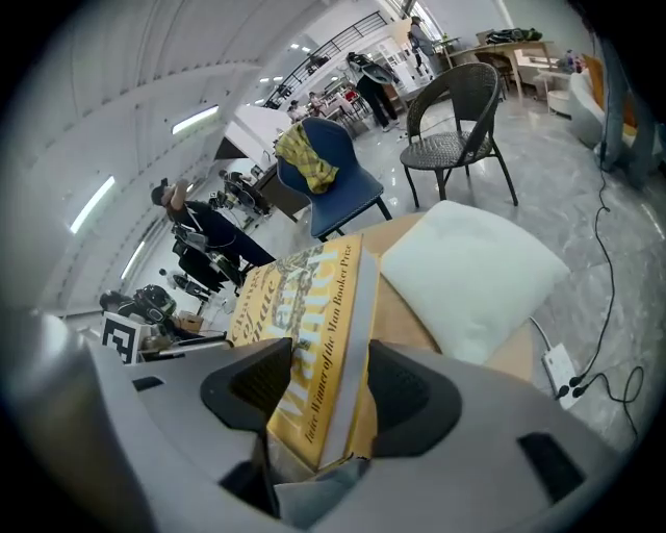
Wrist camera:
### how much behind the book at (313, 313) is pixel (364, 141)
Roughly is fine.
Estimated 2464 mm.

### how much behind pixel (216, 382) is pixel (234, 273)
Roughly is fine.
Estimated 1326 mm.

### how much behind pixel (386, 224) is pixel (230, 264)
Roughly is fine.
Estimated 930 mm.

